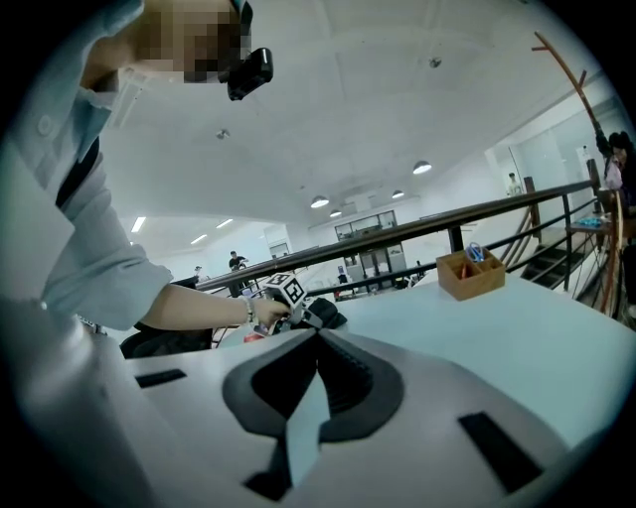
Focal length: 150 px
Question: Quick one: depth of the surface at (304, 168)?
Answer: I'd say 399.8 centimeters.

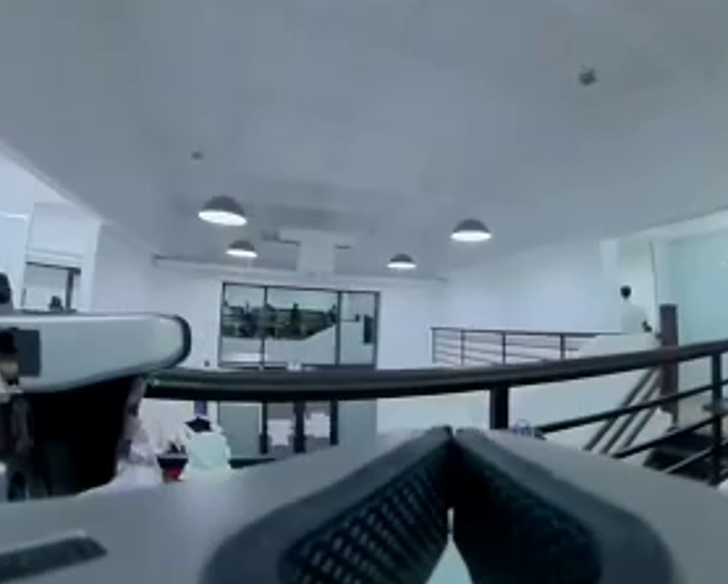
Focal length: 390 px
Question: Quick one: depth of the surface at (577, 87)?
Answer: I'd say 336.9 centimeters.

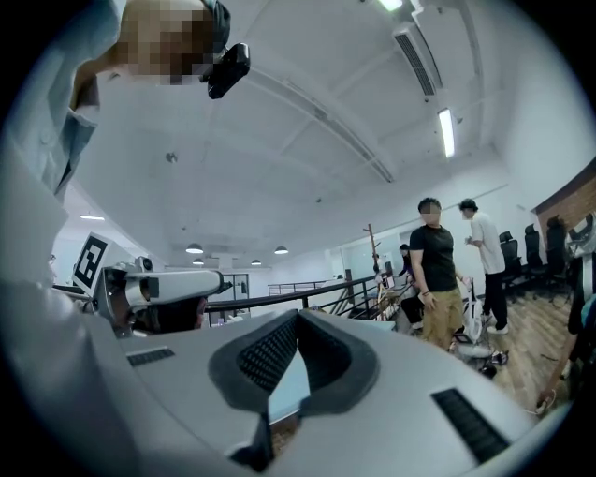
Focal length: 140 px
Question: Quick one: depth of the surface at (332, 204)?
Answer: I'd say 490.2 centimeters.

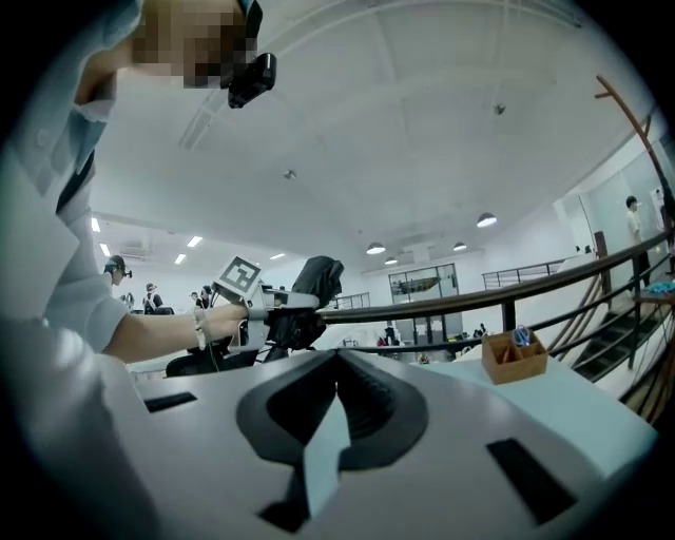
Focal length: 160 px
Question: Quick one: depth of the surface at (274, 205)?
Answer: I'd say 315.5 centimeters.

